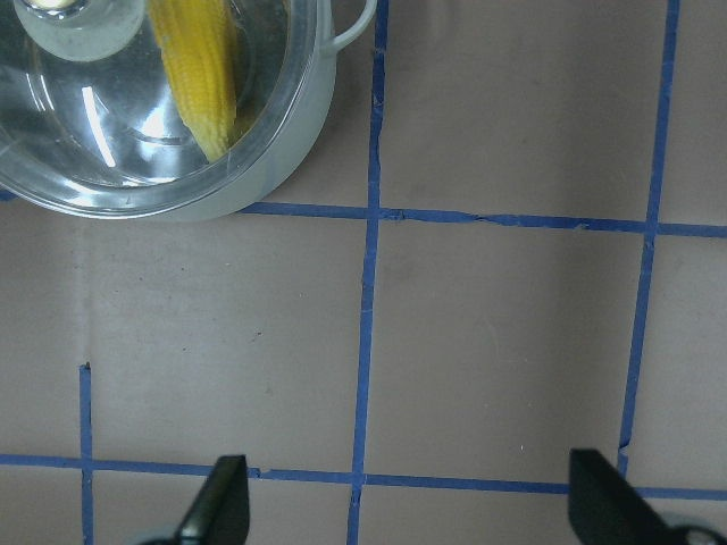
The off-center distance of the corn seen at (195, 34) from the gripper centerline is 124 mm left.
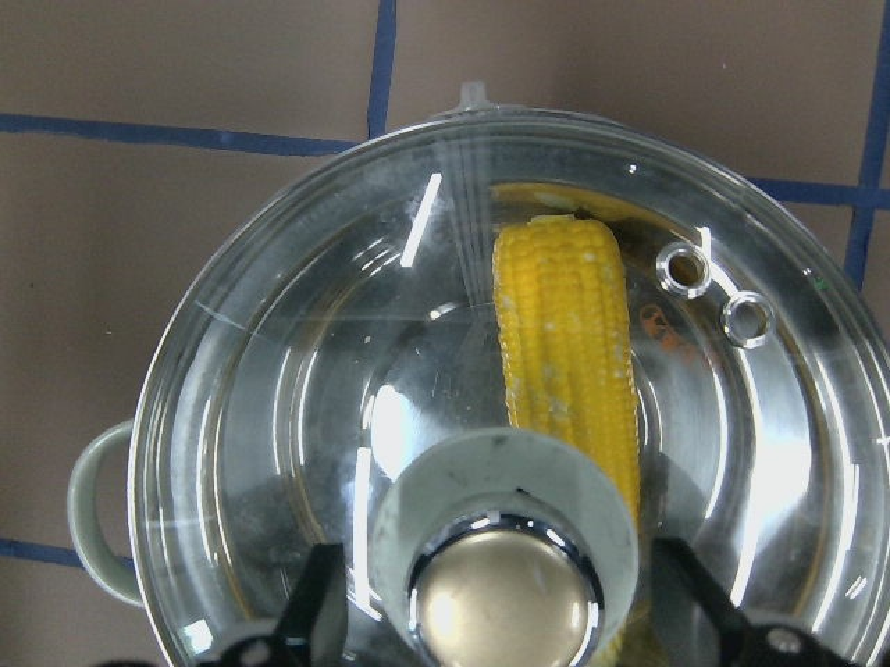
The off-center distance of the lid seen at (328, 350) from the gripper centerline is 63 mm left.
